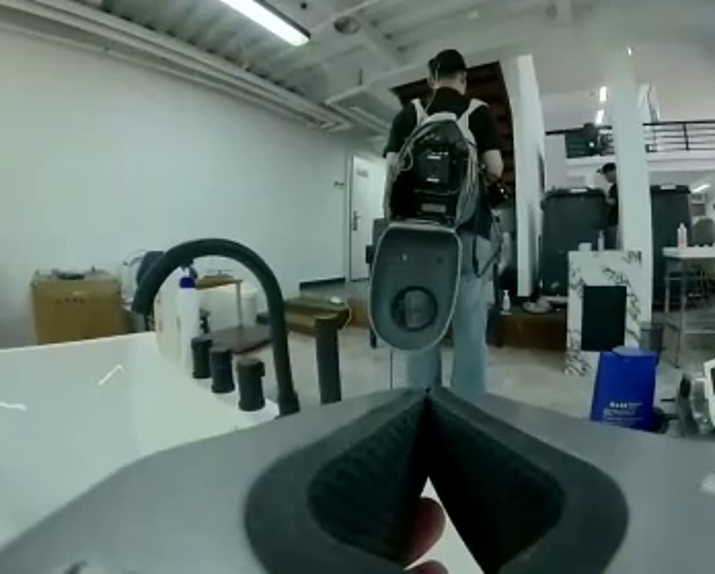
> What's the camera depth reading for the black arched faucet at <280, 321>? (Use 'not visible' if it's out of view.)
1.6 ft
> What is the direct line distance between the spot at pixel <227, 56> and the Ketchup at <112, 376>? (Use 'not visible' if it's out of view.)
not visible
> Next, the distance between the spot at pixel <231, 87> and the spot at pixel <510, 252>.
11.1 ft
